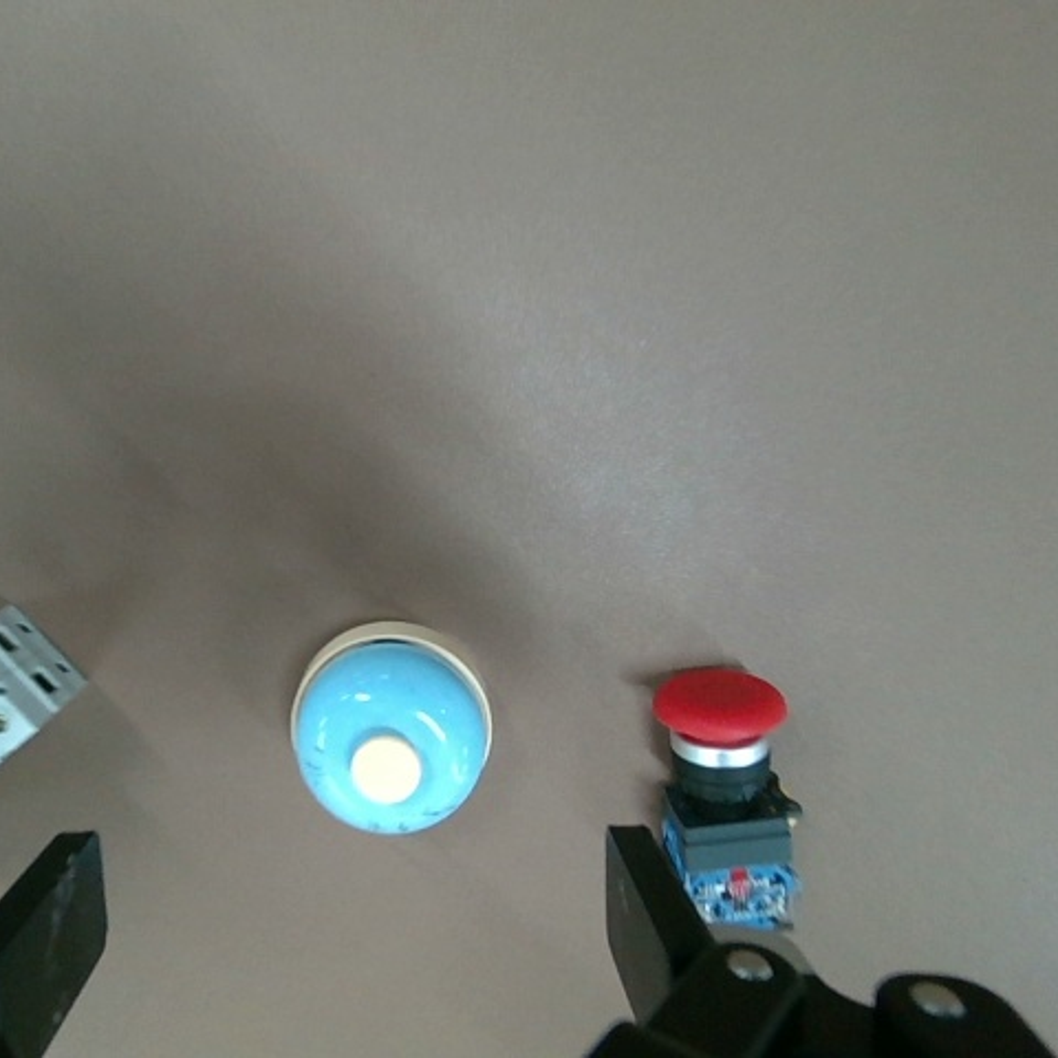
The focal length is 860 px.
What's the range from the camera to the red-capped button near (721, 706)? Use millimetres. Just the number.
250
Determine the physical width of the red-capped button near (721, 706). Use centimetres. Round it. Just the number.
4
